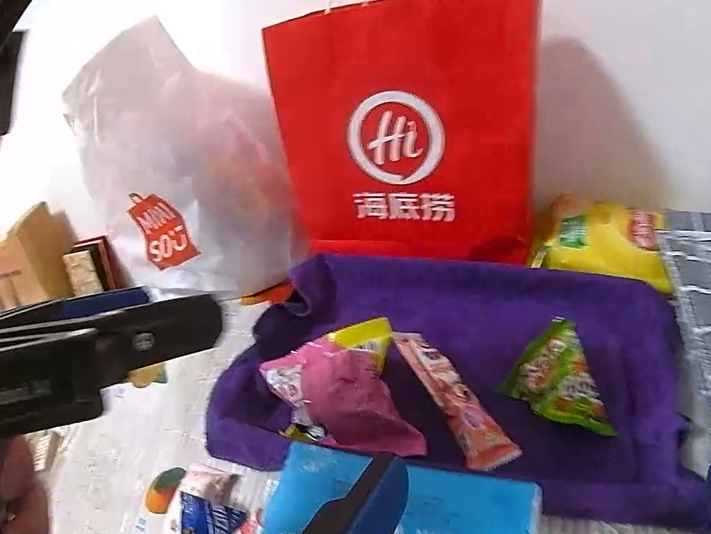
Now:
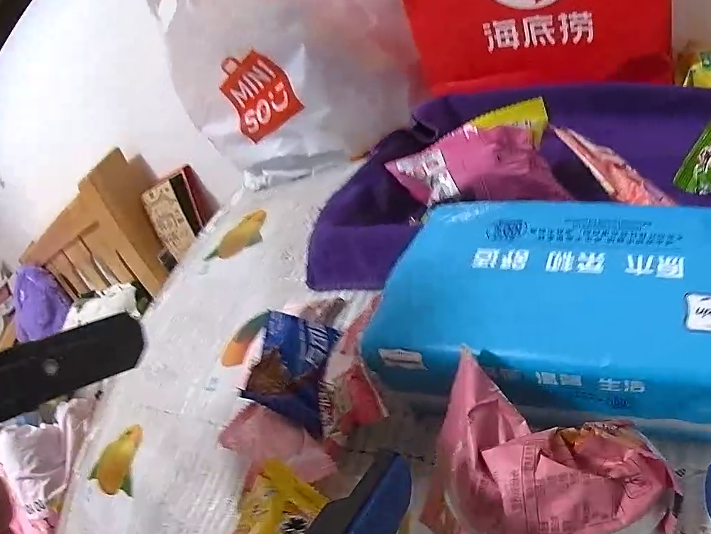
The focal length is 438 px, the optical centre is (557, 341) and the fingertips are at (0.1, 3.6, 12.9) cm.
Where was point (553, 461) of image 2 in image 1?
out of view
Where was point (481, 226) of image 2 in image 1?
[324, 479]
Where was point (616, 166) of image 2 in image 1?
[446, 387]
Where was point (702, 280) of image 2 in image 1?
out of view
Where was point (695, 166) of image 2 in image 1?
[518, 378]
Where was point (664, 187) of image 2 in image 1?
[487, 402]
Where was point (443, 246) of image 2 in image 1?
[297, 497]
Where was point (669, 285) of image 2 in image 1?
out of view
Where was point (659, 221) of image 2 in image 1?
[448, 497]
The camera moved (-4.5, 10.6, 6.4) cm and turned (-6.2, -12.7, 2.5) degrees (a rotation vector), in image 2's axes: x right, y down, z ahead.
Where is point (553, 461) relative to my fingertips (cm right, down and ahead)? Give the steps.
In image 1: out of view, so can't triangulate
Estimated depth ≈ 11.5 cm
Right of the camera = (x − centre x) × depth ÷ focal length = (553 − 557) × 11.5 ÷ 438 = -0.1 cm
Down from the camera = (y − centre y) × depth ÷ focal length = (461 − 341) × 11.5 ÷ 438 = 3.2 cm
From the fingertips = (right, down, depth) − fingertips = (-0.1, 3.2, 11.5) − (0.1, 3.6, 12.9) = (-0.2, -0.4, -1.4) cm
If I closed now, would that point be between the fingertips? yes
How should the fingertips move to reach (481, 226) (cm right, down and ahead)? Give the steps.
In image 1: (324, 479)
Lens distortion: too large to triangulate
Estimated depth ≈ 17.5 cm
Right of the camera ≈ -3.1 cm
Down from the camera ≈ -4.8 cm
From the fingertips = (right, down, depth) − fingertips = (-3.1, -4.8, 17.5) − (0.1, 3.6, 12.9) = (-3.2, -8.4, 4.6) cm
If I closed now, would that point be between the fingertips? no
